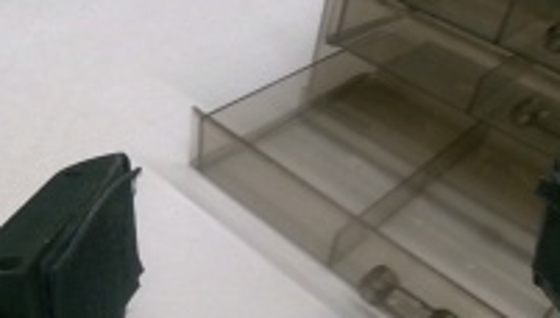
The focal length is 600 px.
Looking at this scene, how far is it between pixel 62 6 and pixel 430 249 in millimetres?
255

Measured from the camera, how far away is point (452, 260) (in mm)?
237

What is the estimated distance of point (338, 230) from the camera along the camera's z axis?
0.687ft

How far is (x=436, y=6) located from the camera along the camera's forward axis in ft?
0.81

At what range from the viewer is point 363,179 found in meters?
0.27

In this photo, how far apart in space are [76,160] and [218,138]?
0.06m

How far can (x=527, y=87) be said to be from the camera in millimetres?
233

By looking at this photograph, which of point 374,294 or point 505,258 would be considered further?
point 505,258

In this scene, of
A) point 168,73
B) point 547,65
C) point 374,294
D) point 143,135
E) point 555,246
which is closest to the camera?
point 555,246

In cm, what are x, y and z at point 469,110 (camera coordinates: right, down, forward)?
(8.0, -2.1, 25.3)

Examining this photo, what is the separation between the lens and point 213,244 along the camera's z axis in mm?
226

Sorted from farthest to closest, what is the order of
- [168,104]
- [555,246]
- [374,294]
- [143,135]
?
[168,104], [143,135], [374,294], [555,246]

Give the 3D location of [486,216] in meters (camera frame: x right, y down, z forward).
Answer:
(0.090, 0.025, 0.260)

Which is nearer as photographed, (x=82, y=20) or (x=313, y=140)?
(x=313, y=140)

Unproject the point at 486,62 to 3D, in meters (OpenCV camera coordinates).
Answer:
(0.083, -0.038, 0.241)

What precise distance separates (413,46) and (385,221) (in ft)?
0.25

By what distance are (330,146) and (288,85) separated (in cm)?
3.5

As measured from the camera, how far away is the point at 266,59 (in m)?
0.35

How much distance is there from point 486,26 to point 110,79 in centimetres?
18.0

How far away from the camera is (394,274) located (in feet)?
0.65

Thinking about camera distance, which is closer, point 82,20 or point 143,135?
point 143,135

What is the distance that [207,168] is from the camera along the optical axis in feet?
0.83
